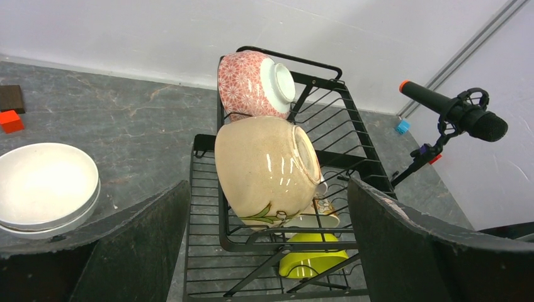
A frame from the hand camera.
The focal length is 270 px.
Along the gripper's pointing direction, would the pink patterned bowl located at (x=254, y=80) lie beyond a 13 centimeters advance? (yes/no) Yes
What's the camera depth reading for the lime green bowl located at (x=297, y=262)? Approx. 45.5 centimeters
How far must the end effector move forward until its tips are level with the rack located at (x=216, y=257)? Approx. 6.9 centimeters
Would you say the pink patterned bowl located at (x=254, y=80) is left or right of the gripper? Left
